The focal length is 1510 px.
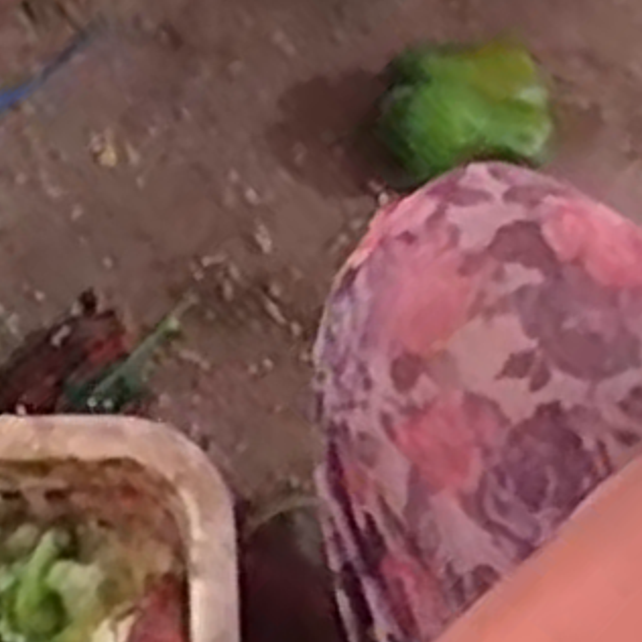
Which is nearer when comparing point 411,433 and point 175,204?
point 411,433

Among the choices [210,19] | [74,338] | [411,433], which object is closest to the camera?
[411,433]

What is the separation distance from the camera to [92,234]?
2.952 feet

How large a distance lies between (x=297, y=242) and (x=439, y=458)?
519 mm

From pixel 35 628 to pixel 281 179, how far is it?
0.403 meters

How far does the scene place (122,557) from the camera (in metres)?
0.610

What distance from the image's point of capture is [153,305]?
879 millimetres

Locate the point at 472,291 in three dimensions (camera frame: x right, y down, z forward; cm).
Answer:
(3.8, -0.8, 38.8)

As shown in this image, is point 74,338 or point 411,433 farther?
point 74,338

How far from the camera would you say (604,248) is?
1.293 ft

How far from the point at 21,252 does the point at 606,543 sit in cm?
60.6

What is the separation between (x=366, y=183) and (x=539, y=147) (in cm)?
11.7

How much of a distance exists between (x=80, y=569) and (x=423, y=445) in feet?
0.792

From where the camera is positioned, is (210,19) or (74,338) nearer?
(74,338)

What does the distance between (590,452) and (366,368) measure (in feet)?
0.203

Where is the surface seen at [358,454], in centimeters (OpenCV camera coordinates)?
(1.0, 3.5, 40.8)

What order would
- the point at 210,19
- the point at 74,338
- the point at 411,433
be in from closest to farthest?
the point at 411,433 < the point at 74,338 < the point at 210,19

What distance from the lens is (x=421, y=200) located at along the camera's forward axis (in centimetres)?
41.7

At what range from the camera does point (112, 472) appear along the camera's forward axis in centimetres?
55.0

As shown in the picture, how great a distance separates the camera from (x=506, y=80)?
864 mm

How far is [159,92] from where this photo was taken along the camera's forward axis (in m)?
0.955

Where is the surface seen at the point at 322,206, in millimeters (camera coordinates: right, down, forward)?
(1, -70, 916)

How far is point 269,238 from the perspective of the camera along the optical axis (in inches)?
35.35
